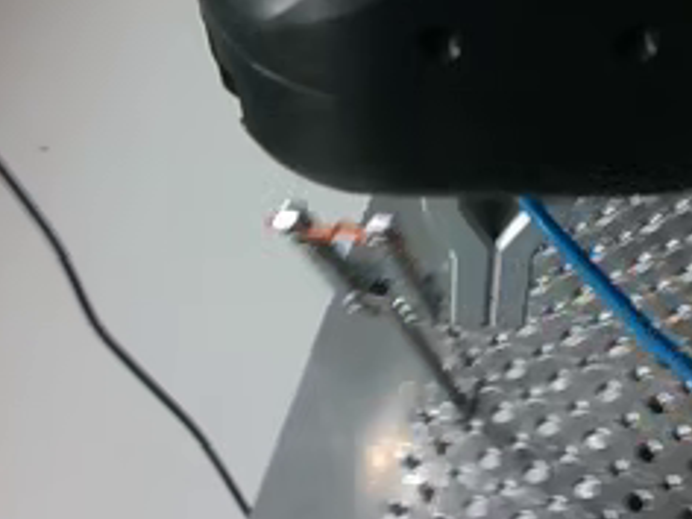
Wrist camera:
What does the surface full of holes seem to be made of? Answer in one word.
Metal
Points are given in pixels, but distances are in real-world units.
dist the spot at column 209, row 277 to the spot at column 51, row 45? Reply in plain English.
Approximately 0.598 m.
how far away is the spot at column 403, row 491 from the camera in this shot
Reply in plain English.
About 0.366 m from the camera.
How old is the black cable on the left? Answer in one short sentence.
I can't tell the cable's age from this photo.
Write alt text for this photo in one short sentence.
A blurry close-up of a robot gripper near thin rods above a grey surface dotted with holes.
